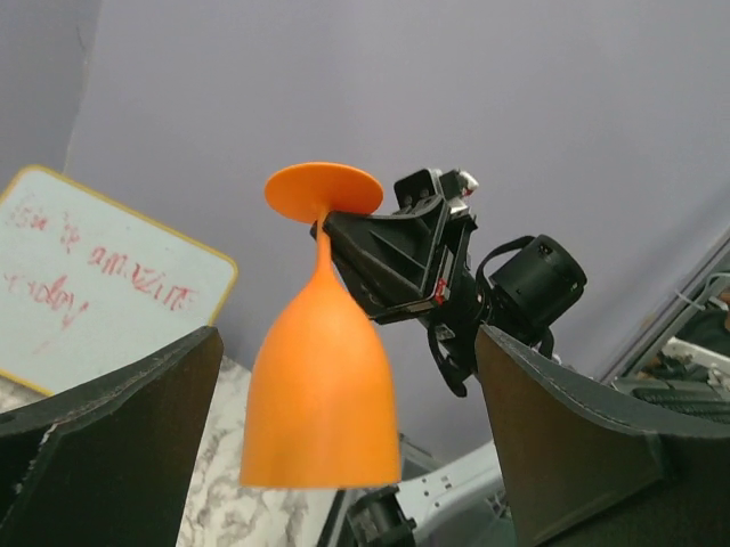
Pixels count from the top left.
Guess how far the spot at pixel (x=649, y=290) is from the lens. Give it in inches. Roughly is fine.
28
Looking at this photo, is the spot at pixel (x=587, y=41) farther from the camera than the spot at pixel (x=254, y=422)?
Yes.
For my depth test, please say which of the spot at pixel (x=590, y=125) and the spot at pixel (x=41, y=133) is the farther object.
spot at pixel (x=41, y=133)
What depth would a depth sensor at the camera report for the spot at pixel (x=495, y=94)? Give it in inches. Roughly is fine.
25
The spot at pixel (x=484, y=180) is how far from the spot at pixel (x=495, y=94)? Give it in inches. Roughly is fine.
5
